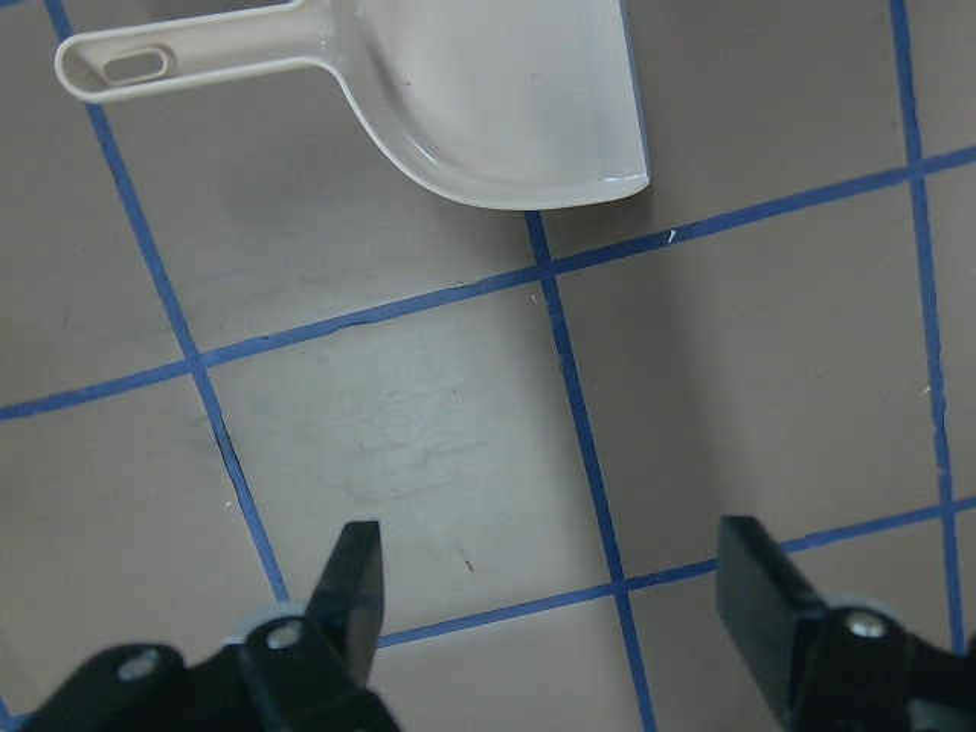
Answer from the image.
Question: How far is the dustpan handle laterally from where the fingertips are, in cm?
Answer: 15.9 centimetres to the left.

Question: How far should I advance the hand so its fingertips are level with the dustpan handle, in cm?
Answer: About 22.0 centimetres.

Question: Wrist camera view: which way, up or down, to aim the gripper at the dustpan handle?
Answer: Up.

